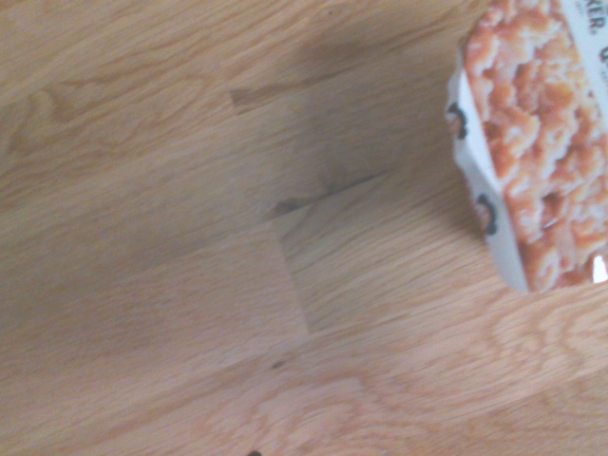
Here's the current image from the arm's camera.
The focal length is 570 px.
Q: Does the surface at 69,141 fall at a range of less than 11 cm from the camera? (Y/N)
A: N
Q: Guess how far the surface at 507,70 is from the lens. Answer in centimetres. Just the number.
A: 18.8
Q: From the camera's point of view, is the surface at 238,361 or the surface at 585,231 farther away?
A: surface at 238,361
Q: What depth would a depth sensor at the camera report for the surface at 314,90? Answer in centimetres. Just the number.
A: 26.5
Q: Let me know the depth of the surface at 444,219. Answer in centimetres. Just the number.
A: 24.1
